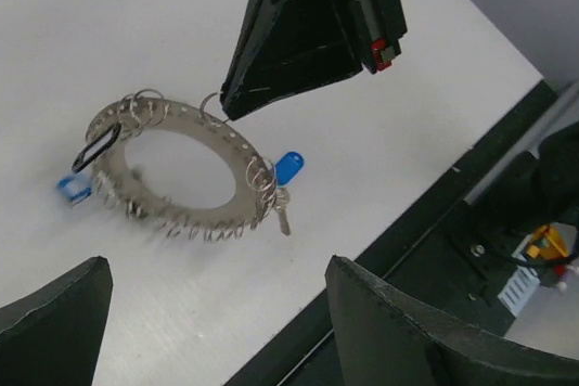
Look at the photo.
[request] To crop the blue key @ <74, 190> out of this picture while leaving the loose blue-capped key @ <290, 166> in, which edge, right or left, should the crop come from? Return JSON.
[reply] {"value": "left"}
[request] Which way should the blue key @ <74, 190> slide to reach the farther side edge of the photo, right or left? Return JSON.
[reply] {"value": "right"}
